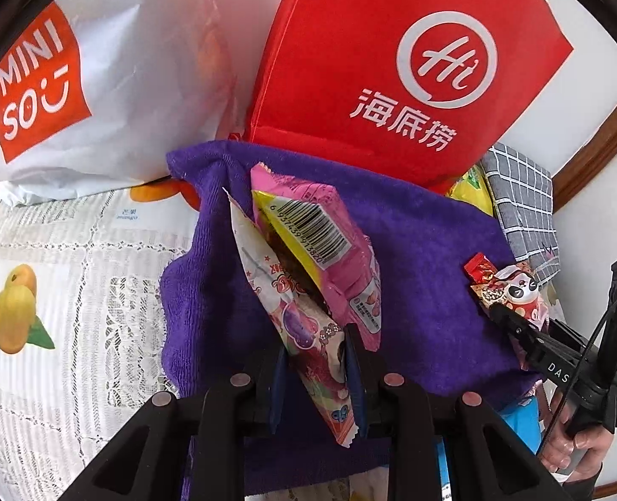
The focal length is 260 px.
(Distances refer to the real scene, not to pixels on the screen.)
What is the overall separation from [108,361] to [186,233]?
0.321 feet

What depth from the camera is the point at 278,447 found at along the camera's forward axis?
4.03 inches

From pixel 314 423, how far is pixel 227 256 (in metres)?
0.11

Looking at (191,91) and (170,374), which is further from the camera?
(191,91)

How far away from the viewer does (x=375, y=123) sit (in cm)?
17.9

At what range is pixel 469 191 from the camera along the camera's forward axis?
0.27 meters

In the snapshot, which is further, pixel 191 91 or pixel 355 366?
pixel 191 91

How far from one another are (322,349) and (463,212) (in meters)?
0.24

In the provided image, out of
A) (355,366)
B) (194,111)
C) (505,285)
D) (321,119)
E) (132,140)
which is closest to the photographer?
(355,366)

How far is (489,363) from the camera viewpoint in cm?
19.0

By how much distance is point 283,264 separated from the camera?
111 millimetres

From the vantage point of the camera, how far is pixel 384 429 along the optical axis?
0.193 ft

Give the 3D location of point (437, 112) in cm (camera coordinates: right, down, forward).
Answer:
(10.0, -11.1, 16.7)

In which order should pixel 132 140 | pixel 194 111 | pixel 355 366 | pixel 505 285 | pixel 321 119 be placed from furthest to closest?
1. pixel 505 285
2. pixel 321 119
3. pixel 194 111
4. pixel 132 140
5. pixel 355 366

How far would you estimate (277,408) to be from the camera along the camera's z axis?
7.1 centimetres

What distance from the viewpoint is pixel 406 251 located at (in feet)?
0.73

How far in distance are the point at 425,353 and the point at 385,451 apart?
0.10 metres

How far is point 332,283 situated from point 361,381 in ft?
0.15

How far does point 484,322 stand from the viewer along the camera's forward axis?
21.6 cm

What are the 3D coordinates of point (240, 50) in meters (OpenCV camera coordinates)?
(-0.068, -0.198, 0.195)

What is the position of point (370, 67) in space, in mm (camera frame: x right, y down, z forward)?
(39, -121, 137)

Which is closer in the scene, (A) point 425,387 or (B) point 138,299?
(B) point 138,299

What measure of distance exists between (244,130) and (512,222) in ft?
1.08
